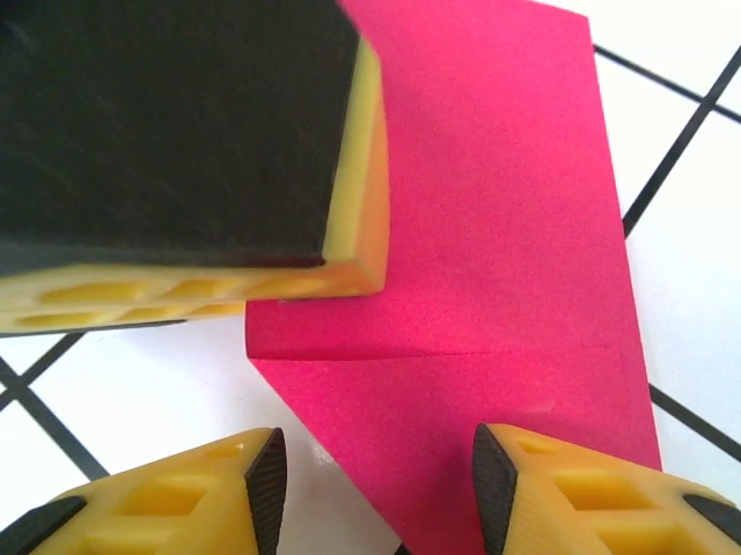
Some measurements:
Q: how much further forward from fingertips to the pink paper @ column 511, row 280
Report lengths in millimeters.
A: I'd say 36 millimeters.
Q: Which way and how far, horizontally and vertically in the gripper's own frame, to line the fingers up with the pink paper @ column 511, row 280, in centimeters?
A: You'd move 3 centimeters to the right and 2 centimeters up.
